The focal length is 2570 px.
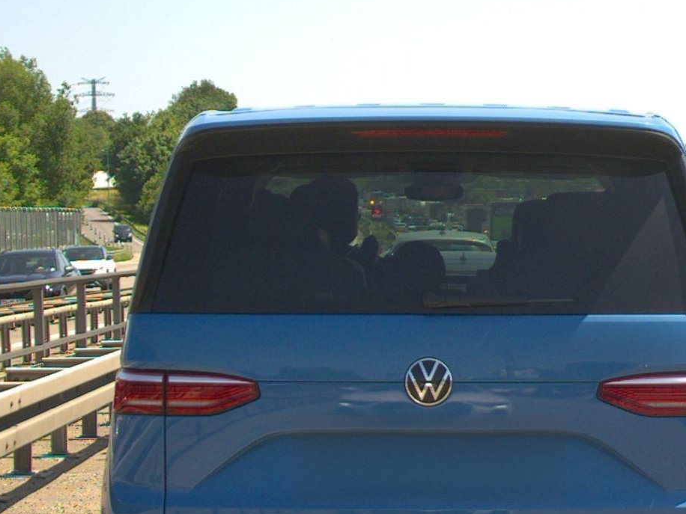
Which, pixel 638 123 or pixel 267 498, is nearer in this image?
pixel 267 498

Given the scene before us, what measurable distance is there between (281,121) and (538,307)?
3.37 ft

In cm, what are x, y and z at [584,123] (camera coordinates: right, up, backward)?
(73, 40, -771)

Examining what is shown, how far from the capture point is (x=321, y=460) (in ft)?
23.0

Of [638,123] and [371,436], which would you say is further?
[638,123]

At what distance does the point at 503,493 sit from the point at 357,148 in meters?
1.03

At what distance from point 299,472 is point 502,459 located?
555mm

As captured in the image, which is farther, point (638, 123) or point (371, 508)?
point (638, 123)

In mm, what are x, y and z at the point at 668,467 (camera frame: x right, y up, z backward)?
(888, -574, -6967)

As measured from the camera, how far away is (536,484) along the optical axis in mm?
6982

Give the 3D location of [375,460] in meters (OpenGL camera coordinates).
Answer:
(0.09, -0.55, -7.01)

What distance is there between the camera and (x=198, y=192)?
714cm

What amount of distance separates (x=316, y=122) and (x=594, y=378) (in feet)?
4.18

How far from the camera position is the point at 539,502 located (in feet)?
22.9

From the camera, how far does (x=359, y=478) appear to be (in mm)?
6989

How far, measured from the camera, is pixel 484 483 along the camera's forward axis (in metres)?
7.07

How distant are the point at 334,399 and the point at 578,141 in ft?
3.15

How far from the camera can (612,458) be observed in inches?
275

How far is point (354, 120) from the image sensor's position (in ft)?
24.5

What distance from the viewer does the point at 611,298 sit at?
22.9 feet

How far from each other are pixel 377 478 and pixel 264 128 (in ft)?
3.46
